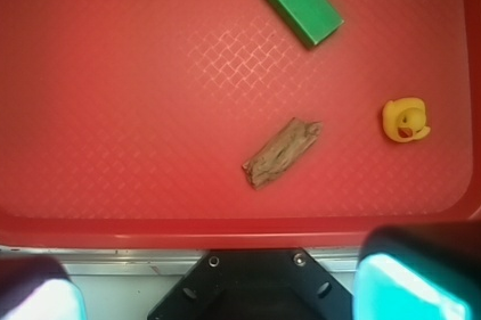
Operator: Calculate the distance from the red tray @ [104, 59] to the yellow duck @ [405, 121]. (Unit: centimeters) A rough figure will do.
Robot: Looks like 22 cm.
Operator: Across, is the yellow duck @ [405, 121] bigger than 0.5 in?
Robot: yes
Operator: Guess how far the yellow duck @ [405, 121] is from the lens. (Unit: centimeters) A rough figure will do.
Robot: It's 26 cm away.
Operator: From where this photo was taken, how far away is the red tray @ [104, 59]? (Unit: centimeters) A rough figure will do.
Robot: The camera is 27 cm from the red tray @ [104, 59].
